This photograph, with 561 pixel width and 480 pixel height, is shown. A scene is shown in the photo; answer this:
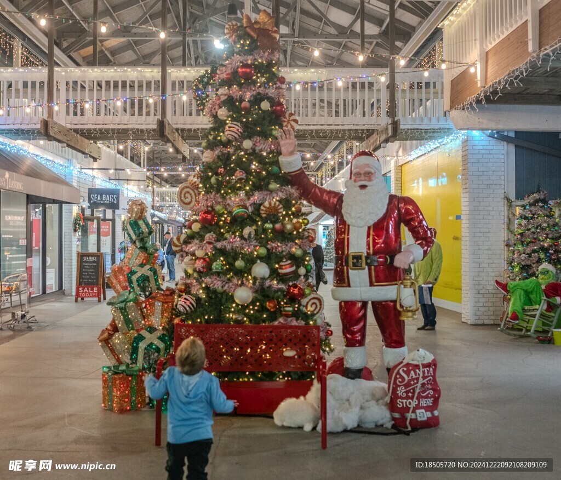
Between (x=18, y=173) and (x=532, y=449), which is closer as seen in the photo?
(x=532, y=449)

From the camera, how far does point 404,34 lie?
14.4 meters

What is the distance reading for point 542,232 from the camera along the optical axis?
881 centimetres

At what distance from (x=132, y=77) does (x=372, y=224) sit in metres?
6.74

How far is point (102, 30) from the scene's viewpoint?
8375mm

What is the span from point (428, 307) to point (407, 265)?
4.97m

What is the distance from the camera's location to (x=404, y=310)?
15.2ft

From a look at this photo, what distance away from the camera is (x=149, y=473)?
349cm

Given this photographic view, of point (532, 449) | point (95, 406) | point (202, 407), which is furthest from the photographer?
point (95, 406)

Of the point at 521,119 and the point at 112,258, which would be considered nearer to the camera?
the point at 521,119

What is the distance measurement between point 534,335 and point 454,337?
1191 millimetres

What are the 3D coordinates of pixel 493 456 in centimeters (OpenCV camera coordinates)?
(150, 152, 373)

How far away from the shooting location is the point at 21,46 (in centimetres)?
1339

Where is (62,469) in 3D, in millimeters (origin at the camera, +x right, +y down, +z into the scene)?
(-1459, 1536, 3557)

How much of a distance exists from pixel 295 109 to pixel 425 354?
254 inches

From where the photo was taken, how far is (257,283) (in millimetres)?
4883

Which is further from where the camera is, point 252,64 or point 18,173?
point 18,173

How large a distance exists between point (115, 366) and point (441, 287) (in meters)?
9.17

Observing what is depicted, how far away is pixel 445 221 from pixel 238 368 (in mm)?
8622

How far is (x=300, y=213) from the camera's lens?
5.18 metres

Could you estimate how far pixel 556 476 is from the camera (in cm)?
342

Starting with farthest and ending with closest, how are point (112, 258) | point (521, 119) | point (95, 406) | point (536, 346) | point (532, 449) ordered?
point (112, 258) → point (521, 119) → point (536, 346) → point (95, 406) → point (532, 449)

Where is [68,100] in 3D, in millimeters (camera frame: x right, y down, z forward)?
(-3786, -2493, 9492)
